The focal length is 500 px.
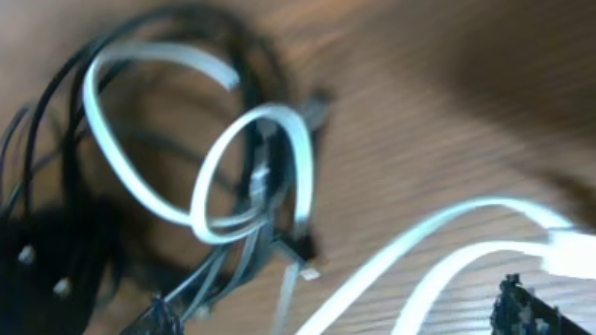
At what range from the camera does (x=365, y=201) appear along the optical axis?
0.21m

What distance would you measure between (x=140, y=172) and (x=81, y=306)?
81mm

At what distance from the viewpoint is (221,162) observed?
0.25 metres

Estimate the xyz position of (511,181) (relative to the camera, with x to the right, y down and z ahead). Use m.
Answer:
(0.078, 0.005, 0.176)

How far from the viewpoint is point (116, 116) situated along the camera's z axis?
0.957 ft

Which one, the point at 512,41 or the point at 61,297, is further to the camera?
the point at 61,297

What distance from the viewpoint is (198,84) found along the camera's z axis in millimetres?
257

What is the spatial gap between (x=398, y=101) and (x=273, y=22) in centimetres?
7.4

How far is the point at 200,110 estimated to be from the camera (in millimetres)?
257

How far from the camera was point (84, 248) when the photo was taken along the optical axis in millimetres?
249

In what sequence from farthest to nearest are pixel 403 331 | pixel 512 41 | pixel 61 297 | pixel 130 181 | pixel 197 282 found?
pixel 130 181
pixel 197 282
pixel 61 297
pixel 403 331
pixel 512 41

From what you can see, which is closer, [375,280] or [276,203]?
[375,280]

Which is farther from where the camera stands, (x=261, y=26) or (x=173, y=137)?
(x=173, y=137)

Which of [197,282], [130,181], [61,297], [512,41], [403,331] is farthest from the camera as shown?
[130,181]

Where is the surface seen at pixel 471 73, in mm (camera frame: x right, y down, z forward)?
(66, -36, 183)

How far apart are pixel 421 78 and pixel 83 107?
0.21m

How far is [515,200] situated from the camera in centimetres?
17.5

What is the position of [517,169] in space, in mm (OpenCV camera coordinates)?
(80, 1, 175)

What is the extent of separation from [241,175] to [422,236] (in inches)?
3.67

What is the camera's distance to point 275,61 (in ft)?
0.76

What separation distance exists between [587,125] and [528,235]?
43 mm

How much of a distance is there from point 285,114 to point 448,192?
0.266 feet

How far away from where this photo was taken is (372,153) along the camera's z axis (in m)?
0.21
